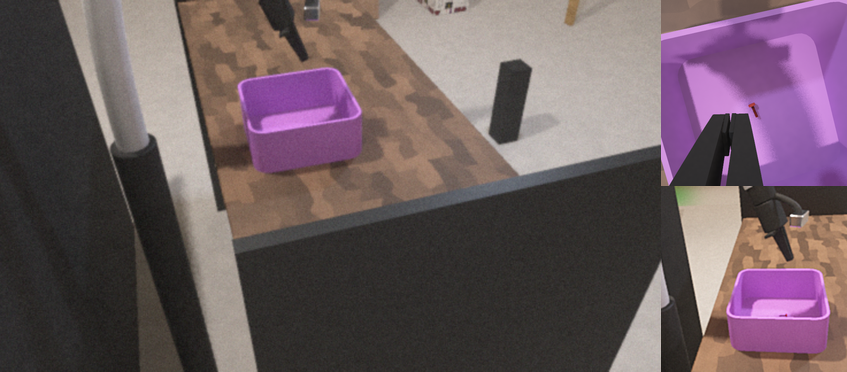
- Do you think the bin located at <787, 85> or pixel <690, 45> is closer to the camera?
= pixel <690, 45>
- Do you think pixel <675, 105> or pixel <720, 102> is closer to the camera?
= pixel <675, 105>
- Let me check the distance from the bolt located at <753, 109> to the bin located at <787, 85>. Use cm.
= 6.0
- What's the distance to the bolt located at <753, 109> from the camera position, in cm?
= 22.5
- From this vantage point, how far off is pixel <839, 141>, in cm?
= 24.7
